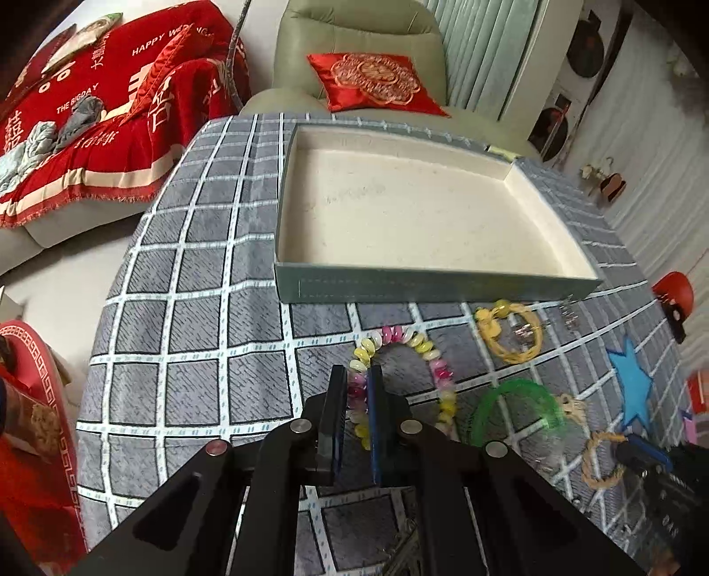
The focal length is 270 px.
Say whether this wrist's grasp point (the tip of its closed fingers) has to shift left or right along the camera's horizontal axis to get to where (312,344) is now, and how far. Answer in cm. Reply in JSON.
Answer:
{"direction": "left", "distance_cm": 2.5}

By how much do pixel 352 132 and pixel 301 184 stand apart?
99mm

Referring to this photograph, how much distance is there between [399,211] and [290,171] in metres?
0.098

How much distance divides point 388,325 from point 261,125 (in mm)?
331

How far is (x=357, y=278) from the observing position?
14.3cm

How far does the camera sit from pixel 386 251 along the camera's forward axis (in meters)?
0.190

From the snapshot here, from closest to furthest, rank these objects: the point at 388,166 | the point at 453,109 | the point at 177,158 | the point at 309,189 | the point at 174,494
the point at 174,494, the point at 309,189, the point at 388,166, the point at 177,158, the point at 453,109

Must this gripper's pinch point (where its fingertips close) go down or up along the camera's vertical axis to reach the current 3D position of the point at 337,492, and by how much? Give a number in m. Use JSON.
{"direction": "down", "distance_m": 0.054}

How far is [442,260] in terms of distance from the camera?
0.195 meters

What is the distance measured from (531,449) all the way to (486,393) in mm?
51

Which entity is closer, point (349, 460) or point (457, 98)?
point (349, 460)

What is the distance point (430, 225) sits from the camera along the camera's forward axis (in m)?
0.216

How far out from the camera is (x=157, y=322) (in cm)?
13.5

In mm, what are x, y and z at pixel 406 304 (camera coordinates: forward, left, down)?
(172, -31, 1)

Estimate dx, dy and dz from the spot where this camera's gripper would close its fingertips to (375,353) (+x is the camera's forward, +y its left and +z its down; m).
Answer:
(0.019, -0.010, -0.007)

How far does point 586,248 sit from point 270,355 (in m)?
0.410

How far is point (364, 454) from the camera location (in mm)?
117

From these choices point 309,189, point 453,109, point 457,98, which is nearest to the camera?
point 309,189

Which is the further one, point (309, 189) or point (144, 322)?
point (309, 189)

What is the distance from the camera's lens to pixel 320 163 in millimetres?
248

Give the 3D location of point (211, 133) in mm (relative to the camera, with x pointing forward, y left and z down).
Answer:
(272, 193, -224)

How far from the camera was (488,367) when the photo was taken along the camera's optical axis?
15.5 cm

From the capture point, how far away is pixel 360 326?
0.517ft

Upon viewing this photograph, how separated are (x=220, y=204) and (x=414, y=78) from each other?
0.963 metres

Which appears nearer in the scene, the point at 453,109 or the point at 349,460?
the point at 349,460

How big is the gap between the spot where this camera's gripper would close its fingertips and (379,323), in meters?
0.040

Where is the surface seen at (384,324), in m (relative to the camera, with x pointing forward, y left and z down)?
(0.161, -0.016, 0.012)
